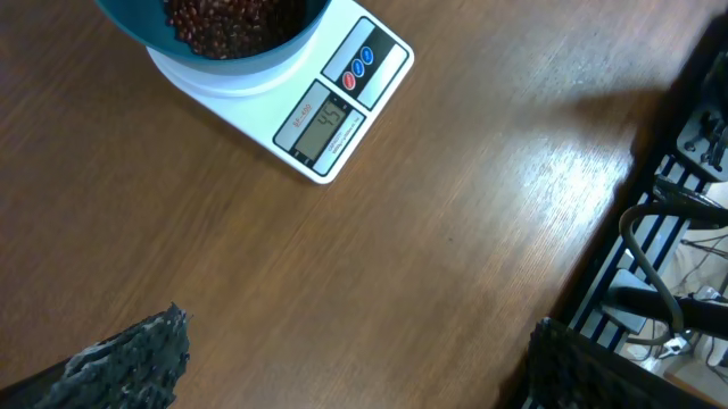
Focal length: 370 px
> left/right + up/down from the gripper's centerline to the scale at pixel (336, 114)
Translate 1.0 inches to the left and 0.0 inches up.
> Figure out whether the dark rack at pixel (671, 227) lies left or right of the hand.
Right, as far as I can tell.
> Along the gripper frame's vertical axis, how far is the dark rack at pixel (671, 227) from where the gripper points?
The up/down offset of the dark rack at pixel (671, 227) from the tool axis, in the gripper's own frame, is 4.3 inches down.
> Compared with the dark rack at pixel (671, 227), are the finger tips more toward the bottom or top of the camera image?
The finger tips are closer to the bottom edge than the dark rack at pixel (671, 227).
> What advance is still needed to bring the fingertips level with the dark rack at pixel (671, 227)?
Roughly 9.8 inches ahead of the tips.
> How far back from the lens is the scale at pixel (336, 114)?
Around 12.8 inches.
